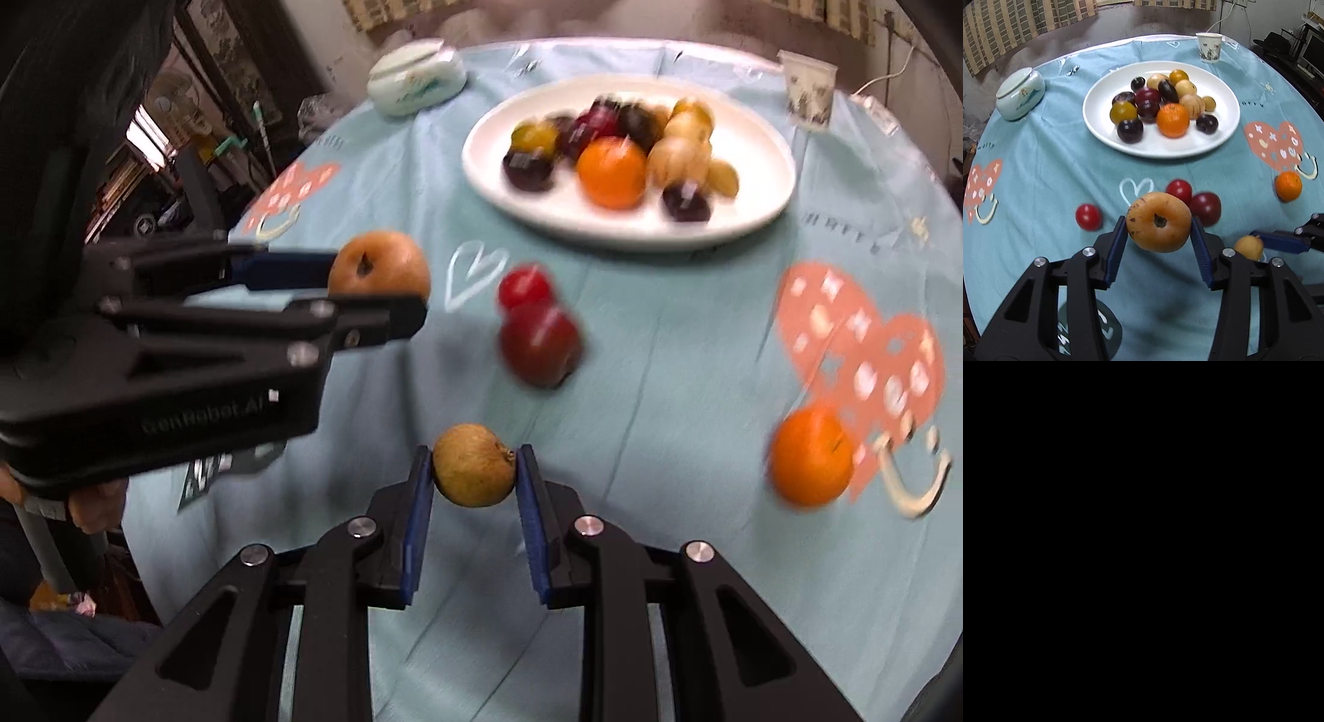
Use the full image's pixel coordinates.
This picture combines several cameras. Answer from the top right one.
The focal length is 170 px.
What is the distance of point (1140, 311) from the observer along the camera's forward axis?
14.5cm

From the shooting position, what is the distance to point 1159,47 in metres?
0.394

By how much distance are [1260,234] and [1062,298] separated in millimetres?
223

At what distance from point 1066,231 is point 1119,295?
0.324 feet

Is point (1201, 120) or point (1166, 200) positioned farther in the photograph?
point (1201, 120)

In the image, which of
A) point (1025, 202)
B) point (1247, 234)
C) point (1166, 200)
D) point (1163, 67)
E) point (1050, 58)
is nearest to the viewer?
point (1166, 200)

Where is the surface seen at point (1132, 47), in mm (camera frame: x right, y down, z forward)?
(-41, -392, 393)

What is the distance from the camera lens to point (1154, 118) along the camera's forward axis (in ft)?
0.823

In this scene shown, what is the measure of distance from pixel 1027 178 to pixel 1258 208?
34.0cm

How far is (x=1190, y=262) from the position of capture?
0.167 meters

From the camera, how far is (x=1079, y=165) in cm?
22.2

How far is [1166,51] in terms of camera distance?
37.5 cm

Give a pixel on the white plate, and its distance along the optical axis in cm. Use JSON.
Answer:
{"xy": [1224, 133], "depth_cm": 20.9}

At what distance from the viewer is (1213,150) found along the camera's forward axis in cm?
22.5

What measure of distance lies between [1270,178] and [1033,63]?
1.241 meters

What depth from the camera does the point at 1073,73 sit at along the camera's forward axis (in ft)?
1.168

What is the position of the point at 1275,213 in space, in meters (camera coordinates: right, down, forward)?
(0.178, 0.047, 0.179)

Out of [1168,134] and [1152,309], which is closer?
[1152,309]

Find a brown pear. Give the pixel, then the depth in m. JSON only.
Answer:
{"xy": [1158, 221], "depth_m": 0.110}
